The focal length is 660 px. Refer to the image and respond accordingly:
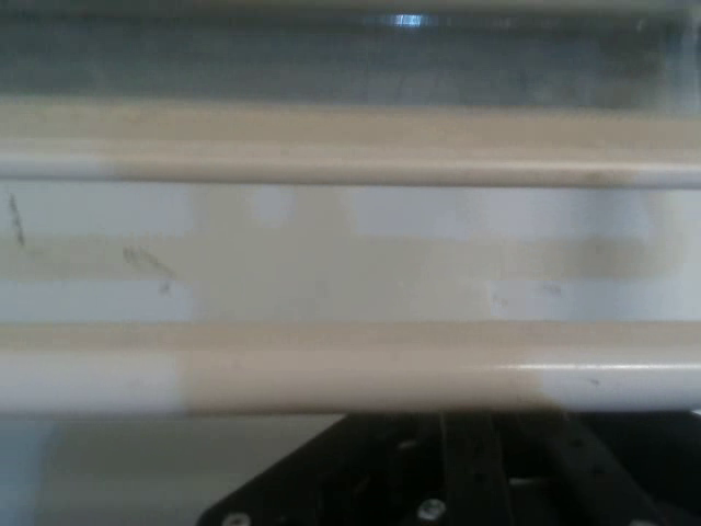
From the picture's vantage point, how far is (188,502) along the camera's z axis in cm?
27.7

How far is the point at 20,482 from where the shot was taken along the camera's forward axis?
10.73 inches

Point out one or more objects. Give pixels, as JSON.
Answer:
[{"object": "handle", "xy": [351, 367]}]
